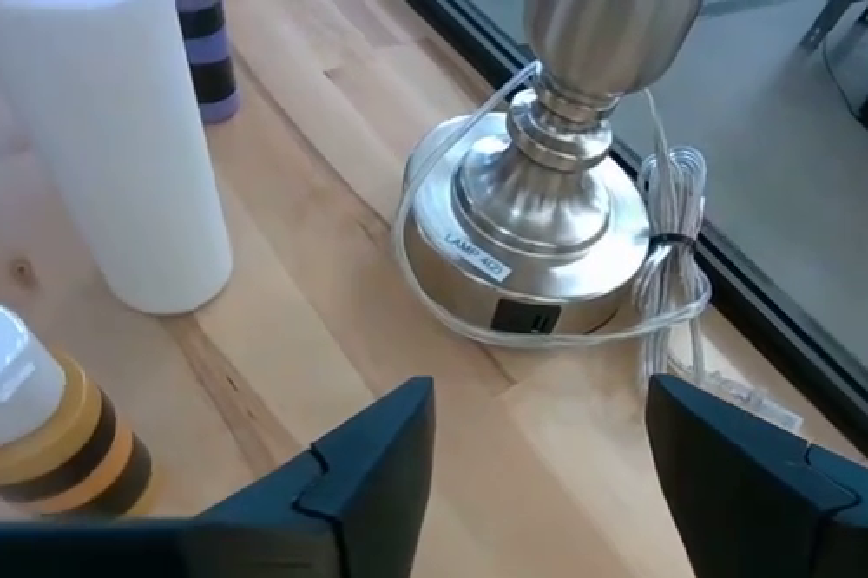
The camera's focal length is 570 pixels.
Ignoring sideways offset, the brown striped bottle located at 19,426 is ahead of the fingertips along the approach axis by 1.2 centimeters.
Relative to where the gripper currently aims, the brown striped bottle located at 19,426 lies 11.8 centimeters to the left and 1.3 centimeters down.
